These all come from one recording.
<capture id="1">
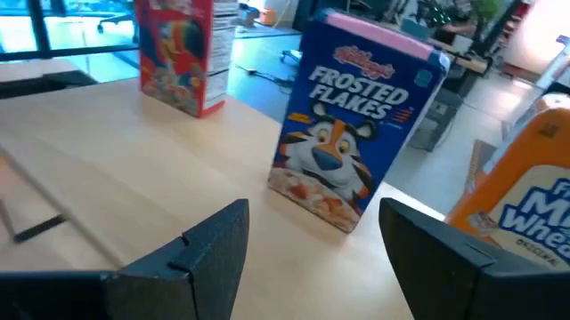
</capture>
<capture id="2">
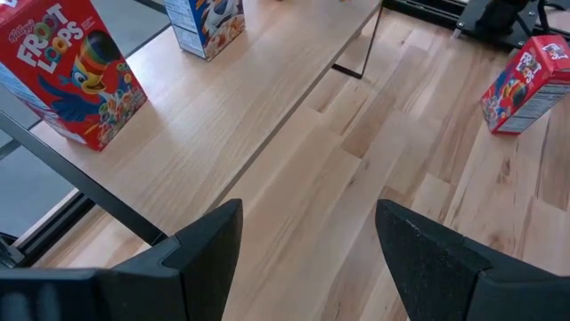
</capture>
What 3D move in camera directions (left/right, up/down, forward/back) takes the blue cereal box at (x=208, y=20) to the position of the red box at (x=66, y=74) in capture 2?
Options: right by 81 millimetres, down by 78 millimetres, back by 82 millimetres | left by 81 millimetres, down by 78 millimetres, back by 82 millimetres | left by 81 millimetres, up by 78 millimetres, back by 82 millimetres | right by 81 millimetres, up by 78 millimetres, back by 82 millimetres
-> left by 81 millimetres, down by 78 millimetres, back by 82 millimetres
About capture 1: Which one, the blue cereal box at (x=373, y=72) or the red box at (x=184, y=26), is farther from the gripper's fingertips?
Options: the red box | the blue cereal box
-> the red box
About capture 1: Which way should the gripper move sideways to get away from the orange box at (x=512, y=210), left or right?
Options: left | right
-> left
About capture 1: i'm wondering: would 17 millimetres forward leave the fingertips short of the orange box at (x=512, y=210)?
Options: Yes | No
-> Yes
